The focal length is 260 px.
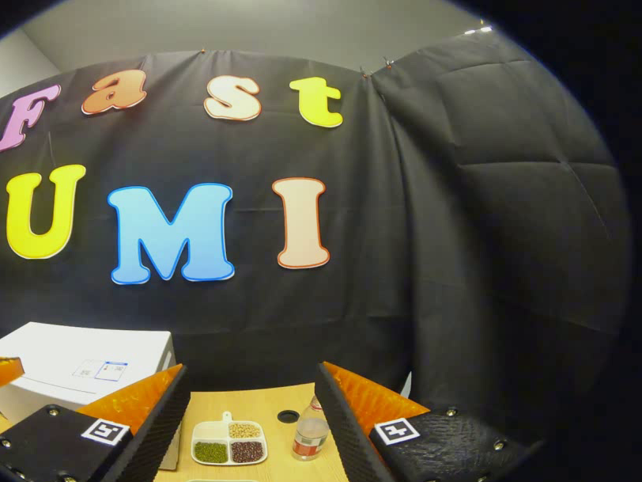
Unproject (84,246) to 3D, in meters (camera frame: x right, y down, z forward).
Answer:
(-0.615, 0.000, 0.452)

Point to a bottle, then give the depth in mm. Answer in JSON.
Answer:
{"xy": [309, 438], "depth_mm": 303}

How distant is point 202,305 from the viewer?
23.63 inches

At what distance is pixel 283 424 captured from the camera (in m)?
0.433

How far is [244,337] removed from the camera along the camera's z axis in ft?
2.114

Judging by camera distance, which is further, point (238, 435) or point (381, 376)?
point (381, 376)

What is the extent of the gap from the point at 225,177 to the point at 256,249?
9.69 inches

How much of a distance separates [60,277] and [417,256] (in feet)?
3.380

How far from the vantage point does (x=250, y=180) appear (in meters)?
0.679

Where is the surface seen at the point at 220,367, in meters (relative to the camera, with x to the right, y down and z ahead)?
(-0.270, 0.417, 0.605)

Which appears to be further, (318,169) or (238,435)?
(318,169)

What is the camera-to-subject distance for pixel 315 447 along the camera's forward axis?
31.1 centimetres

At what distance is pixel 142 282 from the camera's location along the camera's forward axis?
52.9 centimetres

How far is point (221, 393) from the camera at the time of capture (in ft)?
1.687

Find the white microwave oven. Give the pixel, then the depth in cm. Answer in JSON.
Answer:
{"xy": [78, 364], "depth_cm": 21.4}

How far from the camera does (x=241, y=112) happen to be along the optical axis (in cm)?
68.2

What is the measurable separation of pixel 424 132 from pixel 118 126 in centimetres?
95.1

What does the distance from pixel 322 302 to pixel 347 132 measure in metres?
0.667

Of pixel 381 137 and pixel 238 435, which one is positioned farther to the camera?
pixel 381 137
